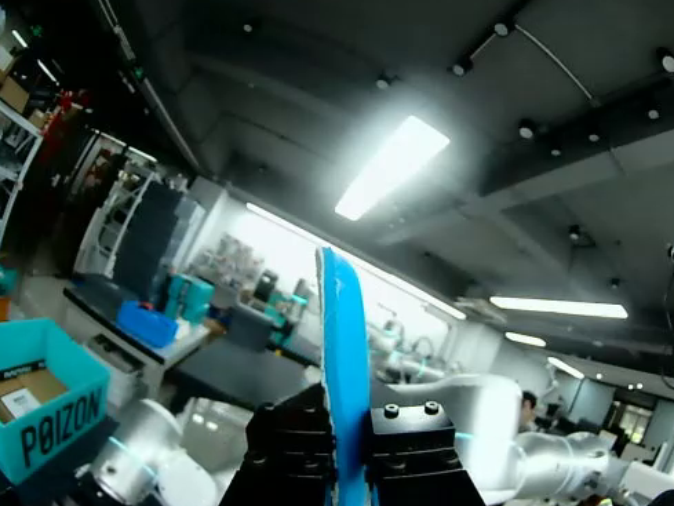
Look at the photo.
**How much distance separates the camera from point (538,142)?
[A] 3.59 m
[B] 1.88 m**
B

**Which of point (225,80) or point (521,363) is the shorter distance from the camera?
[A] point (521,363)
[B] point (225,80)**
B

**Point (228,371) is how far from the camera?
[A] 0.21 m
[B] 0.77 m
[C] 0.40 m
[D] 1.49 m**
D

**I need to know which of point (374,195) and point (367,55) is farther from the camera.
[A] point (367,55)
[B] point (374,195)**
B

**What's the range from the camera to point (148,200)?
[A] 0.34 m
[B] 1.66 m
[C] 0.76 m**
B

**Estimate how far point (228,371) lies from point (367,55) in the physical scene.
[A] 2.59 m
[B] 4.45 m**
A

